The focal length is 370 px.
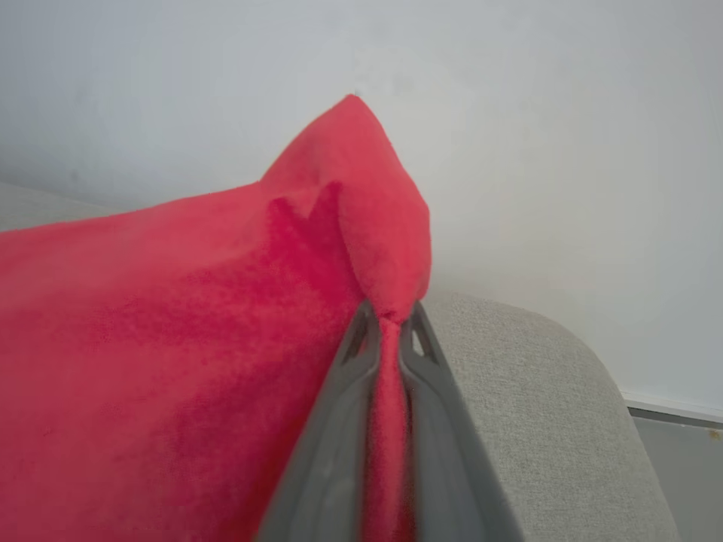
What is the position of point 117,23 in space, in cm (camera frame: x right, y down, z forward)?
(-17.5, -17.9, 28.9)

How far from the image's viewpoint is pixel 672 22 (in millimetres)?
235

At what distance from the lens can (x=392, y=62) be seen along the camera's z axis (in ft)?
0.93

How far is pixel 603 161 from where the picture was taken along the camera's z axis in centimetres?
30.6

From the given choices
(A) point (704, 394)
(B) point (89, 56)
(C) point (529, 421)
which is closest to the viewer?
(C) point (529, 421)

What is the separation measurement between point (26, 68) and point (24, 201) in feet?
0.45

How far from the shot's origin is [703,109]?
0.27 meters

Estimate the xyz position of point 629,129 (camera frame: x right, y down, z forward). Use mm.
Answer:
(222, -119, 285)

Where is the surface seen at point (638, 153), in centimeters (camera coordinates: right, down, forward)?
(24.0, -10.3, 29.7)

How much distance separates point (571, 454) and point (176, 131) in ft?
1.28

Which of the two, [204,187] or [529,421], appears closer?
[529,421]

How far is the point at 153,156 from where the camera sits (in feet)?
1.17

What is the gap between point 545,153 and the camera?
309mm

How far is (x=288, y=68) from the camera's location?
295 millimetres

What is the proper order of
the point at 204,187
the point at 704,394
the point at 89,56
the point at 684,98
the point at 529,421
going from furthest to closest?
1. the point at 704,394
2. the point at 204,187
3. the point at 89,56
4. the point at 684,98
5. the point at 529,421

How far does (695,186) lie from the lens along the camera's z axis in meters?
0.30

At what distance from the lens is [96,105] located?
1.091 ft

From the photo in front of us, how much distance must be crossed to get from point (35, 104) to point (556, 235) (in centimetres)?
48.6

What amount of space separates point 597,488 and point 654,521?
4.3 centimetres

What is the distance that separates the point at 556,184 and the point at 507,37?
0.434 feet

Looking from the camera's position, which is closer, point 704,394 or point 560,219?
point 560,219

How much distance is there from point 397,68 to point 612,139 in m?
0.19

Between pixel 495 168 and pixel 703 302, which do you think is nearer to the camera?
pixel 495 168
